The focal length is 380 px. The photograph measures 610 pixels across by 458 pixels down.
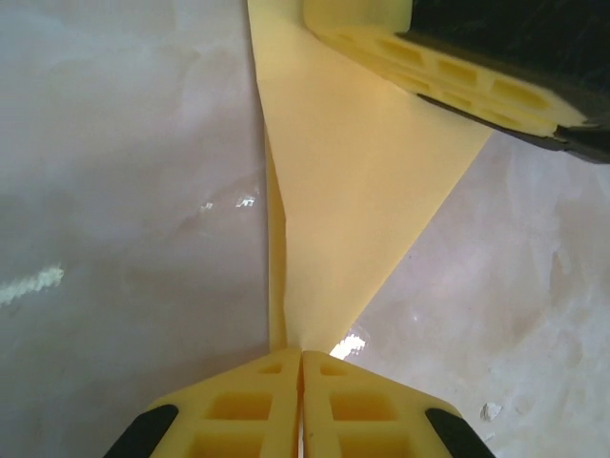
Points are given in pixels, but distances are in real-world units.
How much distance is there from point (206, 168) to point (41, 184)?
33 mm

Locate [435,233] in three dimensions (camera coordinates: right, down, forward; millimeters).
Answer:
(41, 0, 113)

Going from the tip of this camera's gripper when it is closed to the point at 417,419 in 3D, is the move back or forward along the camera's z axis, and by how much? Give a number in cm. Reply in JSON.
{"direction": "back", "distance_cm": 3.3}

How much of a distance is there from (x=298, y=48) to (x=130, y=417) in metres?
0.094

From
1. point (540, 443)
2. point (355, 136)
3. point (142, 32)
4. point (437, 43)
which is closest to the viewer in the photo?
point (437, 43)

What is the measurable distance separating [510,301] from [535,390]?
3.6 centimetres

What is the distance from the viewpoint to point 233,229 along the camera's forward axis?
89mm

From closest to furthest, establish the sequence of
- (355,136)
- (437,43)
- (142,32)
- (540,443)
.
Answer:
1. (437,43)
2. (142,32)
3. (355,136)
4. (540,443)

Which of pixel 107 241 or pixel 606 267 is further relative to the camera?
pixel 606 267

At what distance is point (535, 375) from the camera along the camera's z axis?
13.2 centimetres

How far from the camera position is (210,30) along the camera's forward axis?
0.279 ft

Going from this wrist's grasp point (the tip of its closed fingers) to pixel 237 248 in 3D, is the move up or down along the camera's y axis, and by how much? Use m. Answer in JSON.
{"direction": "up", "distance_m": 0.030}

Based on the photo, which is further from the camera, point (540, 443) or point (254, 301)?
point (540, 443)

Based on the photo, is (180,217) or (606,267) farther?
(606,267)

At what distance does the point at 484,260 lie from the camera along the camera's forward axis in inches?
4.77

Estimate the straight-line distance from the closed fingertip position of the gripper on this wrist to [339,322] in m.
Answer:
0.016

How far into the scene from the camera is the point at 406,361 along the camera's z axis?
0.110m

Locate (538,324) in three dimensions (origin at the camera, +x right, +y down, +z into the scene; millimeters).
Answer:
(86, 33, 132)

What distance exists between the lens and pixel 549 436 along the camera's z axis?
0.136m

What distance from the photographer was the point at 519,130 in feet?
0.278

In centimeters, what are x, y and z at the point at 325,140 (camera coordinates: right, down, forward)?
(0.7, -2.4, 9.7)

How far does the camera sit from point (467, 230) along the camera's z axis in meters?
0.118

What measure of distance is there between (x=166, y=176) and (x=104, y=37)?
31mm

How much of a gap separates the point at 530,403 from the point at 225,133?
13.7 cm

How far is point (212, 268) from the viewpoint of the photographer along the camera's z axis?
0.284 ft

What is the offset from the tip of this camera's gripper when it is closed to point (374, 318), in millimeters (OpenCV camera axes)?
(20, -10, 11)

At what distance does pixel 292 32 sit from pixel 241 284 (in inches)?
2.47
